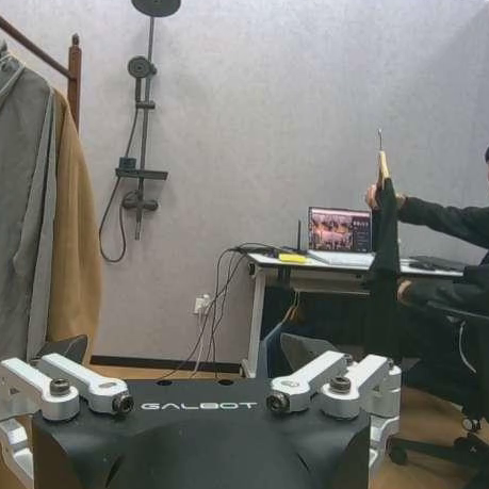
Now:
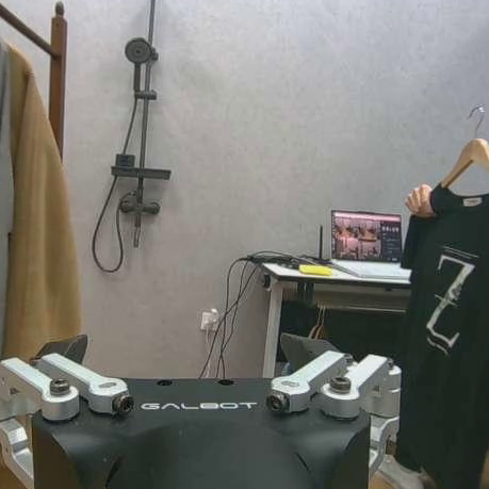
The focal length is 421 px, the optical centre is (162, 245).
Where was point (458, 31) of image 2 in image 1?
[421, 49]
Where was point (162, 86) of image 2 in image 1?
[160, 97]
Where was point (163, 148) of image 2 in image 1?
[161, 152]
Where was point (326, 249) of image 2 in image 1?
[303, 241]
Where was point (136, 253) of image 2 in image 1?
[137, 244]
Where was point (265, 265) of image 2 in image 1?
[250, 255]
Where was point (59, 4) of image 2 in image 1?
[75, 36]
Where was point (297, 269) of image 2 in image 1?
[277, 257]
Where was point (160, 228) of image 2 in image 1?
[158, 223]
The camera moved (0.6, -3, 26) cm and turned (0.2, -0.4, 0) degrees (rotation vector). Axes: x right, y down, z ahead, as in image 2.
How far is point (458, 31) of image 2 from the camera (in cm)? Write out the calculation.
Match in image 1: (421, 49)
Lens distortion: small
Corrected for the turn = (421, 49) rotated by (-0.2, 0.4, 0) degrees = (425, 50)
Disparity in x = 425 − 458 = -33 px
Pixels from centre = 425 − 162 = 263 px
Depth = (focal length × move right − pixels from centre × move ahead) / disparity = (421 × 0.6 − 263 × 26) / (-33) = (252.6 − 6838) / (-33) = -6585.4 / (-33) = 199.6 cm
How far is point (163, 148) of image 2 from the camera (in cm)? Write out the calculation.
Match in image 1: (161, 152)
Lens distortion: small
Corrected for the turn = (161, 152) rotated by (-0.2, 0.4, 0) degrees = (164, 154)
Disparity in y = 154 − 148 = 6 px, too small to triangulate
Depth ≈ 203.9 cm
